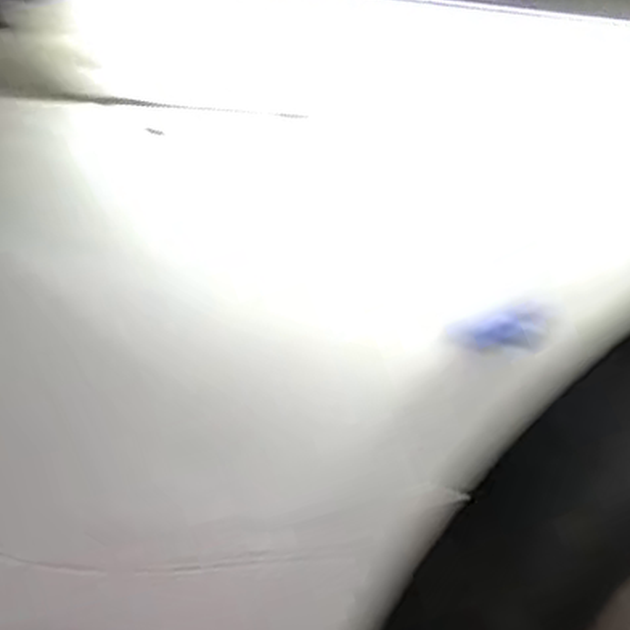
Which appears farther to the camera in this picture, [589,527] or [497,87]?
[589,527]

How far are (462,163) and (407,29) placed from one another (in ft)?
0.24

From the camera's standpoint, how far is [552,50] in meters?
0.41

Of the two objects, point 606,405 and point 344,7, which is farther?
point 606,405

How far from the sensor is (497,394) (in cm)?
47.5

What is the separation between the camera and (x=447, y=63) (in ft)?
1.33

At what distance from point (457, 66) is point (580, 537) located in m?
0.32

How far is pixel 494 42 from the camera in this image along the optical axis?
401 mm

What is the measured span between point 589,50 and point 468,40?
0.182ft

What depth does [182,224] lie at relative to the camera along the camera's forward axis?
1.380 ft

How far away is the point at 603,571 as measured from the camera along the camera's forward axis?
1.973ft

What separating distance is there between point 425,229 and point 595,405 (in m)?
0.19

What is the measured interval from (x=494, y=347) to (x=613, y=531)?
0.20m

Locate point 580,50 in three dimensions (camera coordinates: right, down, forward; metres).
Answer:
(0.117, -0.116, 0.406)

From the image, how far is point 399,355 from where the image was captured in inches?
18.58

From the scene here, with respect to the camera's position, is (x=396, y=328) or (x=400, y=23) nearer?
(x=400, y=23)

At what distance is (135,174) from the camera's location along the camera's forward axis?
0.40m

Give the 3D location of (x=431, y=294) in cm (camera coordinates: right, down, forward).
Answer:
(5.8, -1.0, 46.3)

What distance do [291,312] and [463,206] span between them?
0.321ft

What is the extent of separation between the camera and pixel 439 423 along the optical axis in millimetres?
477

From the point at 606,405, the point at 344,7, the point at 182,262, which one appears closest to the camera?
the point at 344,7

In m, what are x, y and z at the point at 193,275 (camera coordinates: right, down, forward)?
(-0.057, -0.019, 0.439)

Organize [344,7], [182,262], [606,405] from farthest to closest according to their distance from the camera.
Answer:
[606,405]
[182,262]
[344,7]
